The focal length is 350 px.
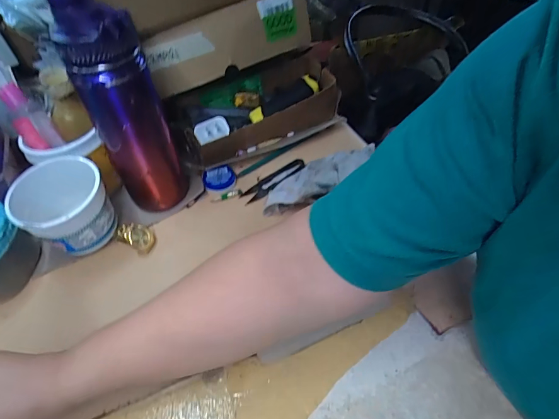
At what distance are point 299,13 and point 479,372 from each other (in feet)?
1.471

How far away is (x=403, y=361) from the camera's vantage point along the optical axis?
303 millimetres

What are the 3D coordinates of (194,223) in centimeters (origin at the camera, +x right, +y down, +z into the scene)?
(-10.4, 1.7, 42.1)

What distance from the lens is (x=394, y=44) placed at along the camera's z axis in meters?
0.714

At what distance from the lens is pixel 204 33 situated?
432 millimetres

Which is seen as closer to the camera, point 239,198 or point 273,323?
point 273,323

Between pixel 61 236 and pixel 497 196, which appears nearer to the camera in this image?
pixel 497 196

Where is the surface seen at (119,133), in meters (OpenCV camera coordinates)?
(-0.163, -0.077, 0.353)

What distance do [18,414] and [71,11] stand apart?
30.1 centimetres

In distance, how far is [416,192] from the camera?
0.677 ft

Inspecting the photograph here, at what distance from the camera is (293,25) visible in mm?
471

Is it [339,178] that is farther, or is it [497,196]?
[339,178]

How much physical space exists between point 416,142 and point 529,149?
5.5 cm

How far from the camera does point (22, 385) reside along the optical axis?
232mm

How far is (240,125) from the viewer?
18.84 inches

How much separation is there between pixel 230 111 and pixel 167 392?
0.342m

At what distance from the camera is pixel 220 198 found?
0.440 metres

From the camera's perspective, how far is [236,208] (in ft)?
1.431

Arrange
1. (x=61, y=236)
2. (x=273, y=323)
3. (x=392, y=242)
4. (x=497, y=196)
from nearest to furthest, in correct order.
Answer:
(x=497, y=196) → (x=392, y=242) → (x=273, y=323) → (x=61, y=236)

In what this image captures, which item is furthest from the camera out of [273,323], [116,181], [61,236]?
[116,181]

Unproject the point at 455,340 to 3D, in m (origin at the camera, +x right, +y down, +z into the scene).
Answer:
(0.153, 0.114, 0.309)

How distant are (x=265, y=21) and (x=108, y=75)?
0.231m

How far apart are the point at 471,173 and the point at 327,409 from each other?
21.0 centimetres
